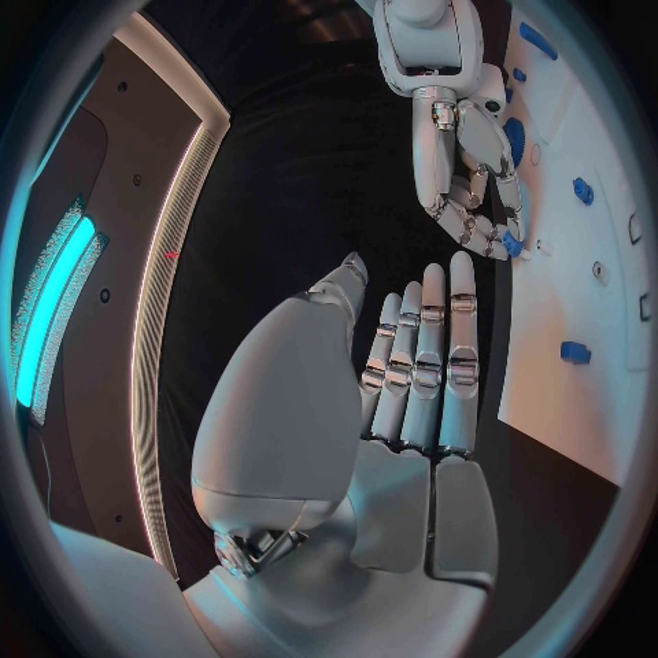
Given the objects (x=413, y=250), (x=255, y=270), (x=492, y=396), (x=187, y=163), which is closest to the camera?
(x=492, y=396)

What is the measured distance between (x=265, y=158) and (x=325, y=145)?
38.3 centimetres

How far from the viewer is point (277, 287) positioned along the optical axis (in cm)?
69.5

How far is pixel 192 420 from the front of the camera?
0.77 m

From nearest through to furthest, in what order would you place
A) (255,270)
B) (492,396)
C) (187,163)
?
(492,396) < (255,270) < (187,163)

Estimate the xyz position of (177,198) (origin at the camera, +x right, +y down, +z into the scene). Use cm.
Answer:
(-112.2, -77.1, 94.5)

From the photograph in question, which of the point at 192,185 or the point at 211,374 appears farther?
the point at 192,185

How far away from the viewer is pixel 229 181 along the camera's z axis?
0.94 metres

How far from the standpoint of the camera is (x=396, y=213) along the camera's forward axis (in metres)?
0.59

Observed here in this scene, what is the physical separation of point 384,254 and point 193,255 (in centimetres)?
109.9

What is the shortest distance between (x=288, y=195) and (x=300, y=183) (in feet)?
0.24

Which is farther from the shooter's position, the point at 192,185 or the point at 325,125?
the point at 192,185

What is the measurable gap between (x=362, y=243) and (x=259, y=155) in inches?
33.85

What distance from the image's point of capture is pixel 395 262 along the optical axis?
570 millimetres

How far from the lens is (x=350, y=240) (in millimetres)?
629

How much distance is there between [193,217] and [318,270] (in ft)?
3.68

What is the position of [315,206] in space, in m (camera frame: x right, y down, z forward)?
(-0.065, -0.405, 0.697)

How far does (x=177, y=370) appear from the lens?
84.9cm

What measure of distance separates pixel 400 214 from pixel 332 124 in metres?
0.63

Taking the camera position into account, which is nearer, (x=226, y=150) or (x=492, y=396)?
(x=492, y=396)

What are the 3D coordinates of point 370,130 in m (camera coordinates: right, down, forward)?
(0.185, -0.761, 0.684)

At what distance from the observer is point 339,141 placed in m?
0.72

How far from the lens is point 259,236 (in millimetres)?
766
